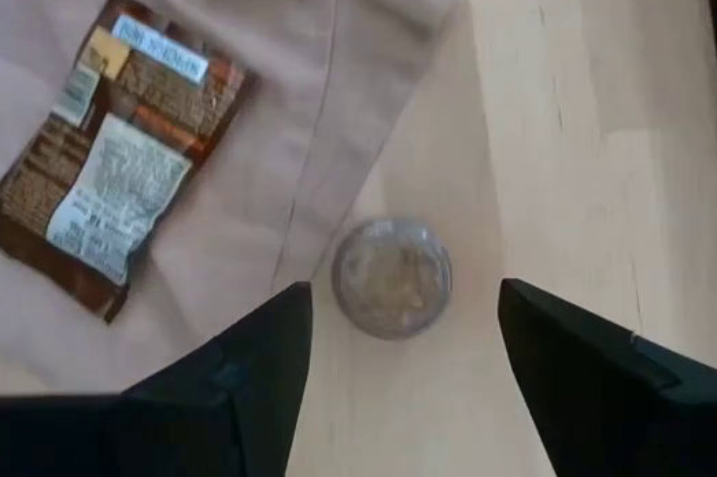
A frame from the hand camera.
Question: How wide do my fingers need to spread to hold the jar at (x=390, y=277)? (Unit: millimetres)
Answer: approximately 38 millimetres

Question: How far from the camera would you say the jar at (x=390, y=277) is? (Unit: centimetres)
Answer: approximately 13.8 centimetres

